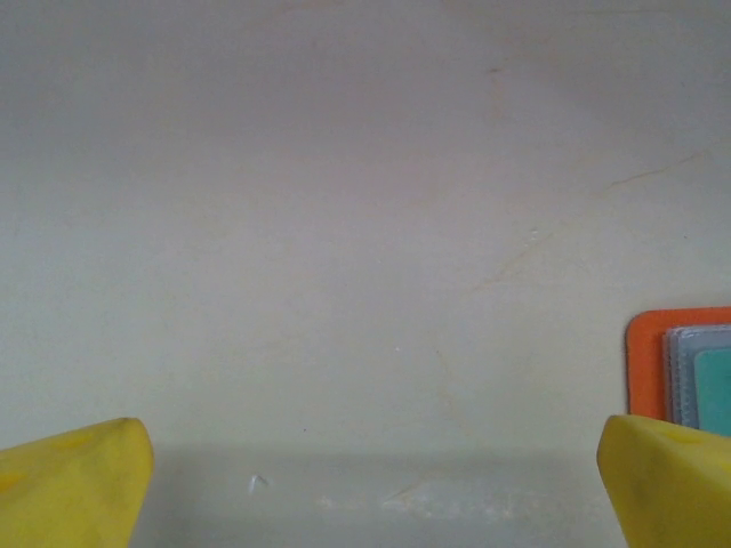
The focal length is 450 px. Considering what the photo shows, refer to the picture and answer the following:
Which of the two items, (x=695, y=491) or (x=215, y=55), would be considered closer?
(x=695, y=491)

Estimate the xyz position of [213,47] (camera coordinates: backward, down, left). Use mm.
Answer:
(-123, -62, 42)

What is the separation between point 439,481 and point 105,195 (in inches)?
4.73

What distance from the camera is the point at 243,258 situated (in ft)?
0.401

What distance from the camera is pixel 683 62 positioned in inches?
4.83

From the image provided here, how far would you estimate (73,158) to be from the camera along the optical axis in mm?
123

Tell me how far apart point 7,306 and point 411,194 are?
0.379 feet

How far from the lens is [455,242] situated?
0.401 ft

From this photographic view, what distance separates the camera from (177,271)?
0.122 meters

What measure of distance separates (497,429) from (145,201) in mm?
115

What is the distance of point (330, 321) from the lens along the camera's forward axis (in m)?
0.122

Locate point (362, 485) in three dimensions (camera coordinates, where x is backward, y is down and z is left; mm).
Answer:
(-122, 58, 1)

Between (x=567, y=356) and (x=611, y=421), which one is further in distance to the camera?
(x=567, y=356)

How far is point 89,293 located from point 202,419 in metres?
0.046

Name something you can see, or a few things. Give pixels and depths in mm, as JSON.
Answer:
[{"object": "table", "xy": [343, 228], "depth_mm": 122}]

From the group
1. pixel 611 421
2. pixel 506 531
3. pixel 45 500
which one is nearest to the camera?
pixel 45 500

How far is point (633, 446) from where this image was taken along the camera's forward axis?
0.083 metres

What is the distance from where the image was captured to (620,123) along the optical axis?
0.402ft
